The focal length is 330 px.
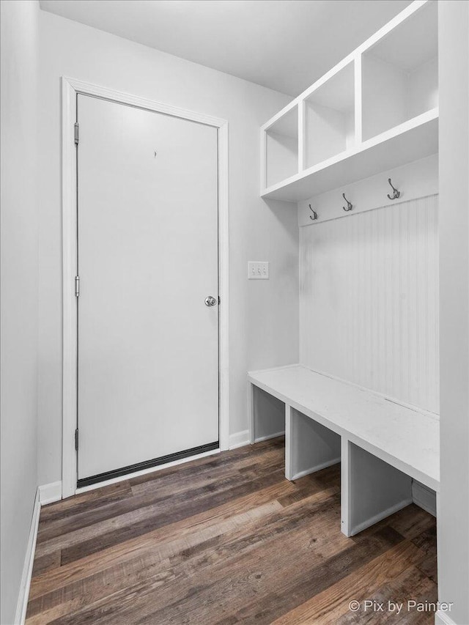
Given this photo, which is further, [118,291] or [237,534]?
[118,291]

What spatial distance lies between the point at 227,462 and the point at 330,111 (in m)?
2.24

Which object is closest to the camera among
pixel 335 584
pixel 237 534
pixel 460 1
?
pixel 460 1

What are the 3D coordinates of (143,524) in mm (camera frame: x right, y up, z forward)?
(-422, -983, 1548)

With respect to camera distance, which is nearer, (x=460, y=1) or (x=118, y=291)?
(x=460, y=1)

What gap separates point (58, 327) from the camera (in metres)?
1.73

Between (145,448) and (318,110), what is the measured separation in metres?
2.24

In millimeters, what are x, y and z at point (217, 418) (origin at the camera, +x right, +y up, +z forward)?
(-114, -698, 2213)

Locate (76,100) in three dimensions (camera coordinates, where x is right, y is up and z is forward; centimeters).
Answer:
(-82, 110, 173)

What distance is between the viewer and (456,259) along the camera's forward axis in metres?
0.99

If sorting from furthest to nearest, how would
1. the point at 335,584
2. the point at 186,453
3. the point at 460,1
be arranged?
the point at 186,453
the point at 335,584
the point at 460,1

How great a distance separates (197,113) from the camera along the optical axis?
205 centimetres

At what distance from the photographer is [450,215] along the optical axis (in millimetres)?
1001

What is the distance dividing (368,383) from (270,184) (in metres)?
1.46

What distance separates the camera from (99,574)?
4.21 ft

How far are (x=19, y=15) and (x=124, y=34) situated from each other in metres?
0.98

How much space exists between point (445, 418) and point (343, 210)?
1.41m

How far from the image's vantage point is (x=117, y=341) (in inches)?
74.0

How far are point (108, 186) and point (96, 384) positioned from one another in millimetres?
1080

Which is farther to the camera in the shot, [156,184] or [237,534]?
[156,184]

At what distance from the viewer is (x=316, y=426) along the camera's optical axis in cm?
196

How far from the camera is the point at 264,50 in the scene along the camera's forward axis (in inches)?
76.5

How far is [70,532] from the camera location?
4.95 ft
